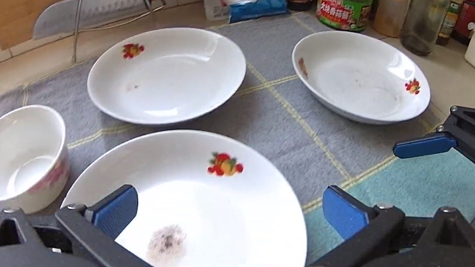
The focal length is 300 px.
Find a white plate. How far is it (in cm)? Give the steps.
Pixel: (162, 76)
Endpoints: (88, 89), (245, 63)
Size in the image = √((245 − 88)² + (89 − 63)²) = 159 px
True size ≈ 17.8 cm
Distance = focal length × true size ÷ size in the image = 300 × 17.8 ÷ 159 = 33.6 cm
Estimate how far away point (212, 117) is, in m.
0.312
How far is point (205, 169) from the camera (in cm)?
25.0
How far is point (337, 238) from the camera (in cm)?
21.5
